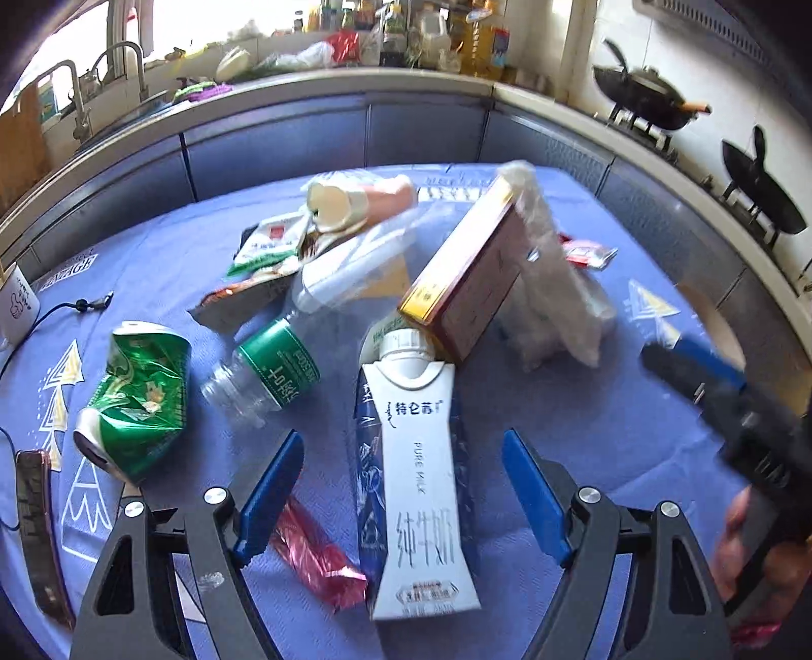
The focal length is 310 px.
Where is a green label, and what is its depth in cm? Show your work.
Location: (274, 351)
Endpoints: (260, 331), (303, 391)
Span in pixels = √((303 - 260)² + (391 - 331)²) = 74 px
Real span ≈ 3.6 cm
Distance from the camera = focal length · real span / span in pixels = 310 · 3.6 / 74 = 15.1 cm
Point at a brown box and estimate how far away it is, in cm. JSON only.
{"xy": [466, 280], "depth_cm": 13.5}
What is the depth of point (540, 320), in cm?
18.5
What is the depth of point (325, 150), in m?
0.548
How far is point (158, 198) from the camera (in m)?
0.398
